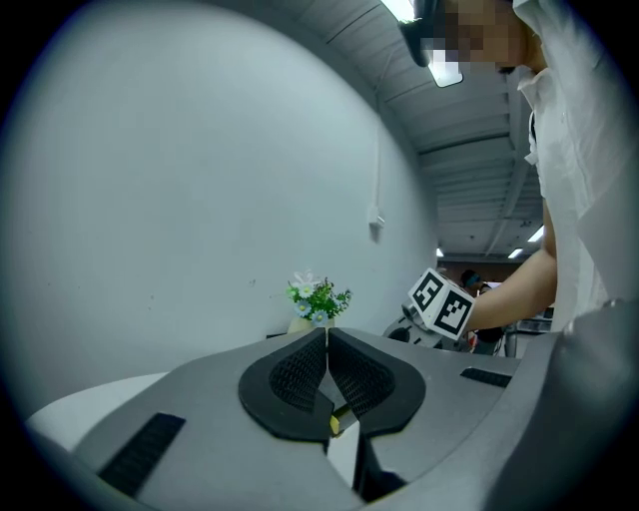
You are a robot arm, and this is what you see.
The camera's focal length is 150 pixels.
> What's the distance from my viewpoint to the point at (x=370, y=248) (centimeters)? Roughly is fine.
That's 72 cm.
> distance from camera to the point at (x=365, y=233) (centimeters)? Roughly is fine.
Roughly 69 cm from the viewpoint.
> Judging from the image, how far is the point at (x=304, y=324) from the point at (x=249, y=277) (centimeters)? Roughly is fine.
About 18 cm apart.
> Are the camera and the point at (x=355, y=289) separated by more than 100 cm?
no
